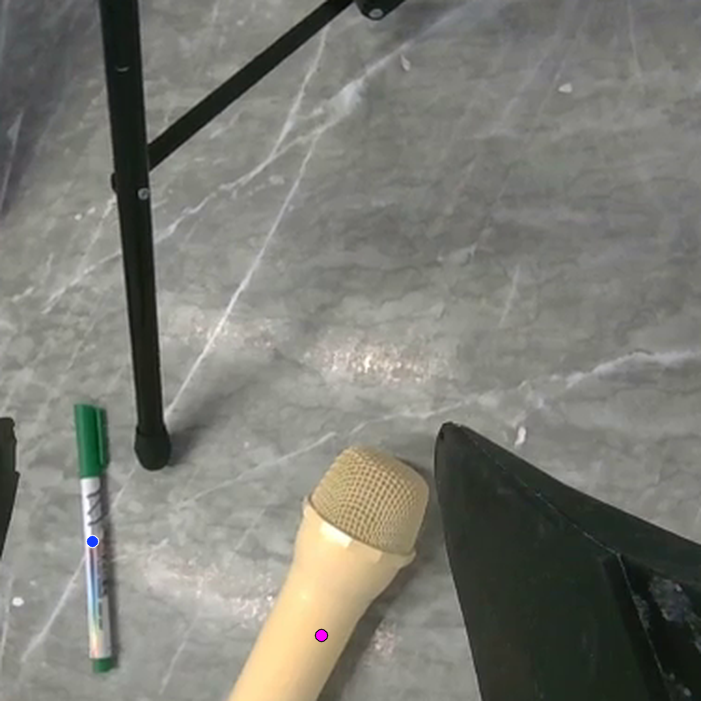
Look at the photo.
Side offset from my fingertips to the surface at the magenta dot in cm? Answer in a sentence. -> Measured sideways from the fingers, the position of the surface at the magenta dot is 3.4 cm to the right.
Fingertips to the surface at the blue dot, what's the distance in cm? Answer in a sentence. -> The distance from the fingertips to the surface at the blue dot is 26.8 cm.
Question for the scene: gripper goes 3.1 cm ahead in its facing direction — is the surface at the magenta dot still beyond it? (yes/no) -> No.
